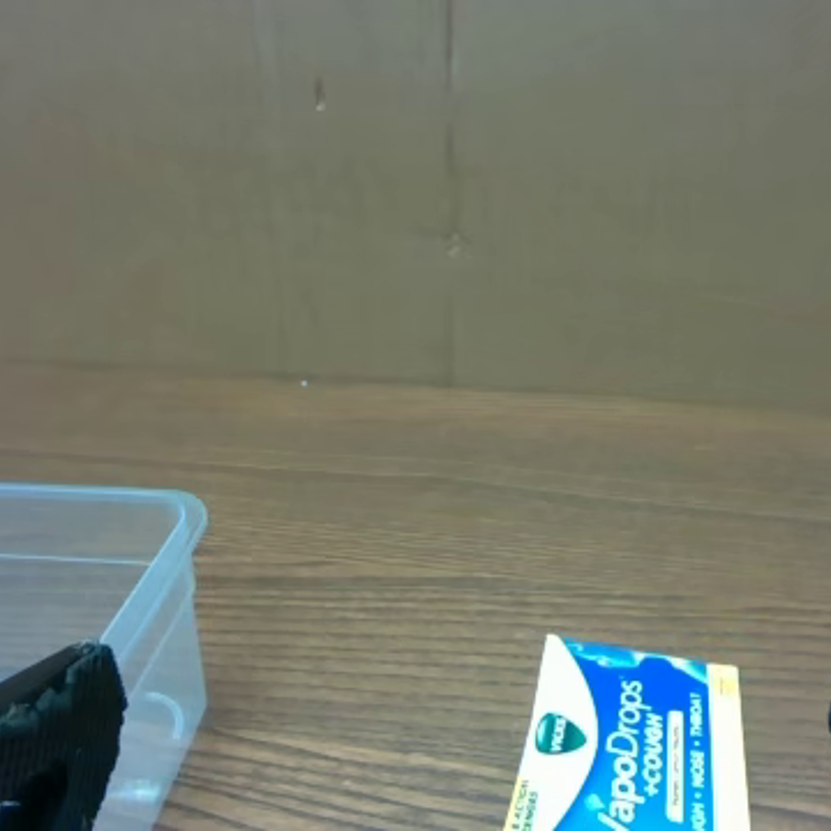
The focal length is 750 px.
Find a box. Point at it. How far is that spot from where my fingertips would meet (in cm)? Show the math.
Where the fingertips would meet: pixel (464, 687), depth ≈ 9.5 cm
Box: pixel (635, 746), depth ≈ 27.5 cm
Ahead = object depth - fingertip depth = 27.5 - 9.5 = 18.0 cm
Right of the fingertips ≈ 6.3 cm
Down from the fingertips ≈ 8.8 cm
Total distance = sqrt(ahead^2 + right^2 + down^2) = sqrt(18.0^2 + 6.3^2 + 8.8^2) = 21.0 cm
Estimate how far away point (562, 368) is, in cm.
62.6
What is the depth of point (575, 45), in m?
0.520
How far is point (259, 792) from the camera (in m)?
0.290
